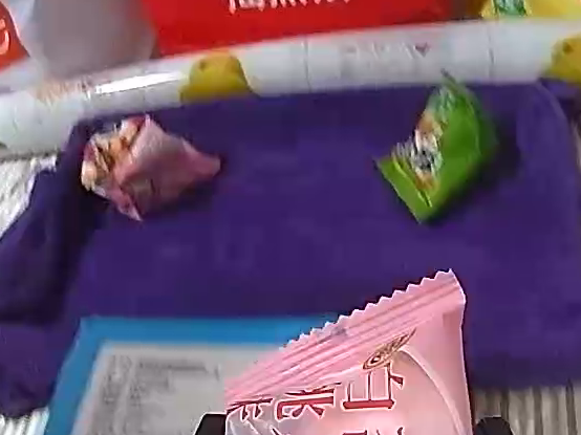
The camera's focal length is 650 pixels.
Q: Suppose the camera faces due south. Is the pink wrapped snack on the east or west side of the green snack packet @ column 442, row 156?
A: east
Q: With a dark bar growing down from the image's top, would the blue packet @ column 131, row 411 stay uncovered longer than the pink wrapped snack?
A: yes
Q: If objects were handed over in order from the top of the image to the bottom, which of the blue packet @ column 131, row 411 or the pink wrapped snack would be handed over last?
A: the blue packet
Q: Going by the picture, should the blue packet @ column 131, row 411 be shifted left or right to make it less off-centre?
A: right
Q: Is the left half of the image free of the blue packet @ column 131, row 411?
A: no
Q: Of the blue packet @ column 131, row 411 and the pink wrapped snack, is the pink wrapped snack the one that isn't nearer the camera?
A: yes
